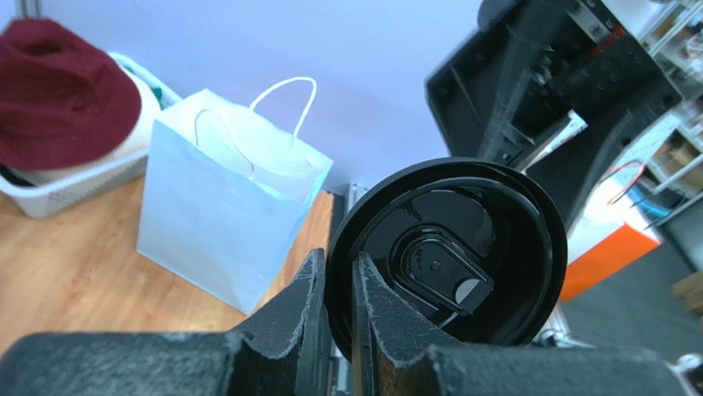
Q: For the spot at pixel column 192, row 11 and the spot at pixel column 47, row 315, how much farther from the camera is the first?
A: 9.2 in
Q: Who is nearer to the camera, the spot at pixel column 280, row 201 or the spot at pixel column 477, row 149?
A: the spot at pixel column 477, row 149
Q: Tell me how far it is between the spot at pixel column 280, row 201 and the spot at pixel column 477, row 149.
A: 11.9 in
